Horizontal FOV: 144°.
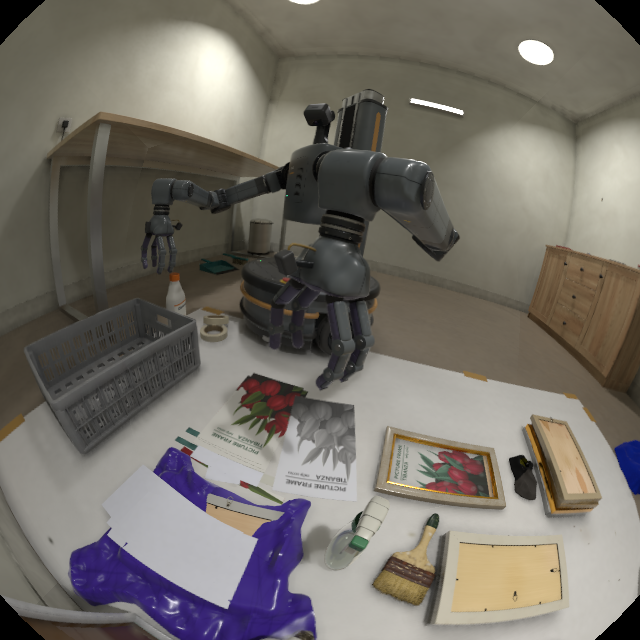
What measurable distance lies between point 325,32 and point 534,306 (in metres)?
3.586

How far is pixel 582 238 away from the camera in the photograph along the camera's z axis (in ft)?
5.093

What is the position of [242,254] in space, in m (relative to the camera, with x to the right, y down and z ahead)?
(-0.786, -0.664, 2.440)

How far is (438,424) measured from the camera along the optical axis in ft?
2.169

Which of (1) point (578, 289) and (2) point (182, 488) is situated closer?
(2) point (182, 488)

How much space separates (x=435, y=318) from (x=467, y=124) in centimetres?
220.0

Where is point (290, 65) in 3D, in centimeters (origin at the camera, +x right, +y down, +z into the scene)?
(-35.4, -305.3, 193.9)

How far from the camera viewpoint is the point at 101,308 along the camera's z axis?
2.327ft

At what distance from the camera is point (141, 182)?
1.229m

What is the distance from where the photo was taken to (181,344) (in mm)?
642

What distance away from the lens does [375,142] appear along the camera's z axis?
81.5 cm

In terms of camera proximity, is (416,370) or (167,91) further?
(167,91)

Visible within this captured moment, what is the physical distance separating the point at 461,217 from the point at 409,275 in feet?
2.813

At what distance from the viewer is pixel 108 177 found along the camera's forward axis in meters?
0.969

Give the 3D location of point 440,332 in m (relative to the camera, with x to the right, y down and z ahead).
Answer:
(0.686, 0.071, 1.335)

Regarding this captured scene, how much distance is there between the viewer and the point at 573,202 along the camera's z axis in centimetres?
164.0

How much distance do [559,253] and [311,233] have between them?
2.633 m

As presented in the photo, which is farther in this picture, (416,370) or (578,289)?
(578,289)

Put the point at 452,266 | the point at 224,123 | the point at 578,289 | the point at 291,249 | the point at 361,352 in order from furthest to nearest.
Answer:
the point at 291,249 > the point at 452,266 > the point at 224,123 > the point at 578,289 > the point at 361,352

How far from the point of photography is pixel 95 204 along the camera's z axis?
56.2cm

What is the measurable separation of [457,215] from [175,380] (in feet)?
8.909

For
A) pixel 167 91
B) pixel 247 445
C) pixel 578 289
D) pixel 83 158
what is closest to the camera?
pixel 247 445

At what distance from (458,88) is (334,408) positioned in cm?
324.2
